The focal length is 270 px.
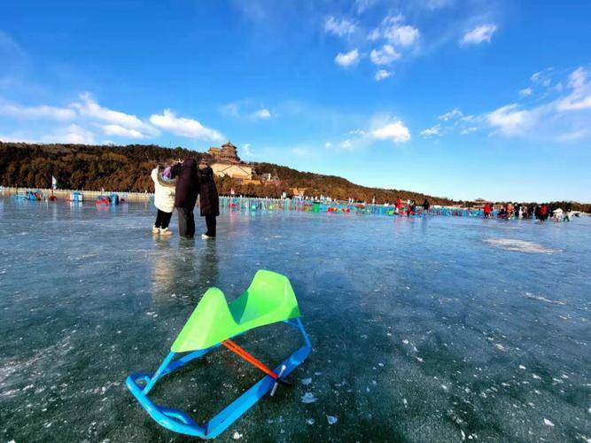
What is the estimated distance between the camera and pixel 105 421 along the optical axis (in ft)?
4.95

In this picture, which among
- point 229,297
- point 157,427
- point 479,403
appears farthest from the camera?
point 229,297

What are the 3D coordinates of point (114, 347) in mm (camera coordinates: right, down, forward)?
(-1447, 1011, 2197)

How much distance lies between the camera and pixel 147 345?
2.25 meters

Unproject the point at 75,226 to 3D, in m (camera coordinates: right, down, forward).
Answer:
(-7.22, 0.16, 9.02)

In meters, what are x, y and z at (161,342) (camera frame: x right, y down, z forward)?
(-1.11, 1.01, 2.29)

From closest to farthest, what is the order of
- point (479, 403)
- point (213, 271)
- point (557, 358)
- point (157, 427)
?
point (157, 427) < point (479, 403) < point (557, 358) < point (213, 271)

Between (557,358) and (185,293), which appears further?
(185,293)

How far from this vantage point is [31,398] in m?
1.66

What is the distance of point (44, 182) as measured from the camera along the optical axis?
79.0 m

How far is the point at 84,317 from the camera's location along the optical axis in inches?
106

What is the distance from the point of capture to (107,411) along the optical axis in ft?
5.16

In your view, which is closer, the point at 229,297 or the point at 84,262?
the point at 229,297

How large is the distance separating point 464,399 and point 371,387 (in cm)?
60

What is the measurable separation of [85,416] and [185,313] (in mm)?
1351

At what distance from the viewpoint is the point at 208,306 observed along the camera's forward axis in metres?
1.54

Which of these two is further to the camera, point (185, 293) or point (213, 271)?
point (213, 271)

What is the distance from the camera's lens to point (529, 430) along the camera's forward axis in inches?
61.8

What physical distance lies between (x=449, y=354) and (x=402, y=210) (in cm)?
3362

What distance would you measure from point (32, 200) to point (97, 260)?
100 ft

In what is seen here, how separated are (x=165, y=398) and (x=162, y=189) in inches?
269

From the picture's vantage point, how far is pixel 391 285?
417 centimetres

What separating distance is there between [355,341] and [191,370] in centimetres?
138
